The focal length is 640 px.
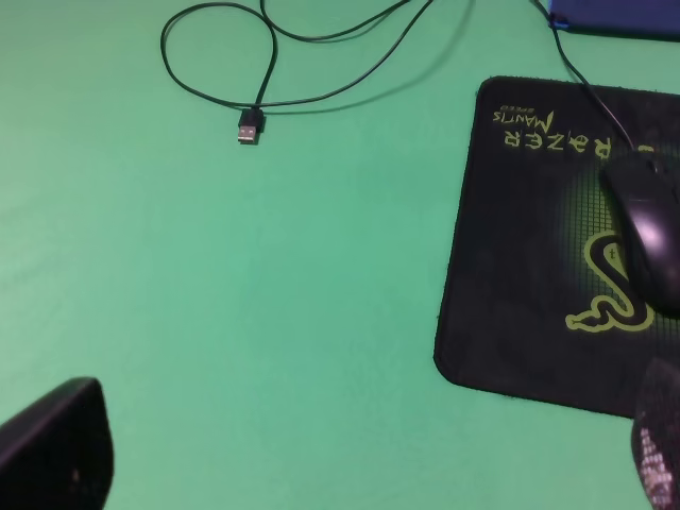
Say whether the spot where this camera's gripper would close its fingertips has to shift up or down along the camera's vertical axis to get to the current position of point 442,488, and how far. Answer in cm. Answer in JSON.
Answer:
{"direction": "down", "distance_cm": 8.8}

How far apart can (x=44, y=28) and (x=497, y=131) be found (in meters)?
0.384

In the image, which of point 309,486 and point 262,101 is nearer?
point 309,486

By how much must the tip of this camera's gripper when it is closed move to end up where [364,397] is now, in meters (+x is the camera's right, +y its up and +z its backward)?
(0.007, -0.048, -0.236)

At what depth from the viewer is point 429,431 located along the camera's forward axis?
0.349 metres

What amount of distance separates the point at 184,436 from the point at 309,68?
0.293 metres

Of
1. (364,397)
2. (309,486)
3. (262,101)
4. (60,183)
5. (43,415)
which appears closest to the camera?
(43,415)

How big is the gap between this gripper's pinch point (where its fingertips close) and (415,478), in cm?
23.1

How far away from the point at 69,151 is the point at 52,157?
0.041ft

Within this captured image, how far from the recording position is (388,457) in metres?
0.342

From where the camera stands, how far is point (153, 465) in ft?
1.137

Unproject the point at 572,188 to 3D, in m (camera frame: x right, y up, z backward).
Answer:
(0.149, 0.046, -0.427)

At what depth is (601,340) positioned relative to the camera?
1.205 feet

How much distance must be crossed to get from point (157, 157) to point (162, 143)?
1.3 centimetres

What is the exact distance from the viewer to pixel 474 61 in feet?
1.642

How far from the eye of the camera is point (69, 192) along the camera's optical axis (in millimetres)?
450

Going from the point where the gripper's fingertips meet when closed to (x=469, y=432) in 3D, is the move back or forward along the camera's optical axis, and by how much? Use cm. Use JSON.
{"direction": "forward", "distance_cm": 22.3}

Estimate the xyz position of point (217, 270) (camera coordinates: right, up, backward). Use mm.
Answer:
(-82, -8, -410)

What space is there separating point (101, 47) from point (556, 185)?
1.223 ft

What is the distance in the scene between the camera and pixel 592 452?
1.113ft

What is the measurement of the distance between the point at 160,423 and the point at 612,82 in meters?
0.392

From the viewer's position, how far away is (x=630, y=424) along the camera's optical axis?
1.133ft

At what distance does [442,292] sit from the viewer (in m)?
0.392

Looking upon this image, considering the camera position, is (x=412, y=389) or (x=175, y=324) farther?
(x=175, y=324)

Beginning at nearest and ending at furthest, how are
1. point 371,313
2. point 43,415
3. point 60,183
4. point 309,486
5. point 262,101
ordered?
1. point 43,415
2. point 309,486
3. point 371,313
4. point 60,183
5. point 262,101

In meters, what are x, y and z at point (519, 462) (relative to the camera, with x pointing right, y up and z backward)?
(0.090, -0.106, -0.338)

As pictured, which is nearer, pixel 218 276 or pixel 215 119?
pixel 218 276
